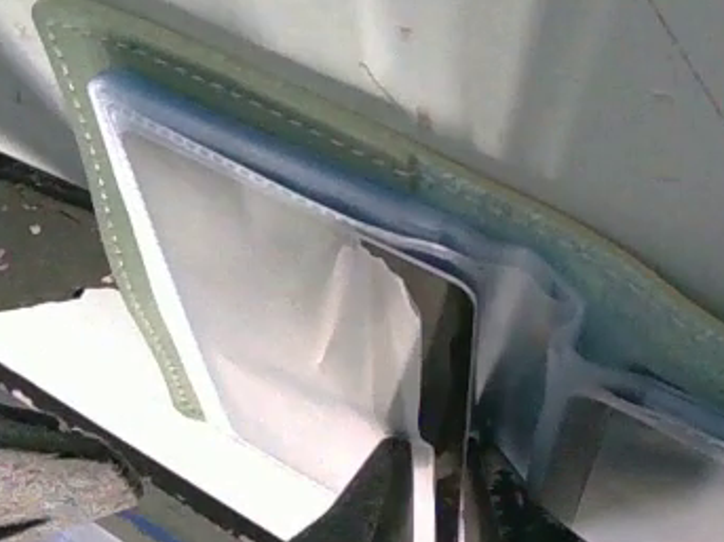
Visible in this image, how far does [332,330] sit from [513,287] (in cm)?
3.6

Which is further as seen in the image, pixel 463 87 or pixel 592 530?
pixel 592 530

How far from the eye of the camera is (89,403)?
0.29 meters

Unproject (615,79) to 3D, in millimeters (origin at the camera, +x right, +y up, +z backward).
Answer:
(23, 17, -81)

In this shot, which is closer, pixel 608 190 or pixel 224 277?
pixel 608 190

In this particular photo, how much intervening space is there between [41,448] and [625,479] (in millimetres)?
76

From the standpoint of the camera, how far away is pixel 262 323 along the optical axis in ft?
0.45

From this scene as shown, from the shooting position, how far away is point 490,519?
105 mm

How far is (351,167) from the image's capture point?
107mm

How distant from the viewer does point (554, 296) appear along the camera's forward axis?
9.6cm

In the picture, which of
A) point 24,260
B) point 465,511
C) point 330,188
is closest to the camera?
point 330,188

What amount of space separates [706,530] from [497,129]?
0.06m

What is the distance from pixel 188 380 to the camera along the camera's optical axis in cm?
17.6

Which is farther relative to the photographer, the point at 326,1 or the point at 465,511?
the point at 465,511

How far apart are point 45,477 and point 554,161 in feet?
0.27

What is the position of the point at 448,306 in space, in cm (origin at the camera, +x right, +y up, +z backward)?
(1.0, -0.4, -10.7)

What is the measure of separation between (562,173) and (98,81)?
64mm

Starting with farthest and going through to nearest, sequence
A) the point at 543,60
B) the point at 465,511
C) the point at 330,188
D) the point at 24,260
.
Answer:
the point at 24,260 → the point at 465,511 → the point at 330,188 → the point at 543,60

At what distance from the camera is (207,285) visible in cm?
14.1

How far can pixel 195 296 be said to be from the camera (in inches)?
5.76

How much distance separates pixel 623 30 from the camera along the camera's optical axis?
77 mm

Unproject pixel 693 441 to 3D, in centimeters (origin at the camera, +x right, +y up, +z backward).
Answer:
(3.5, -1.8, -9.3)

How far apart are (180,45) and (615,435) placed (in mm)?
70
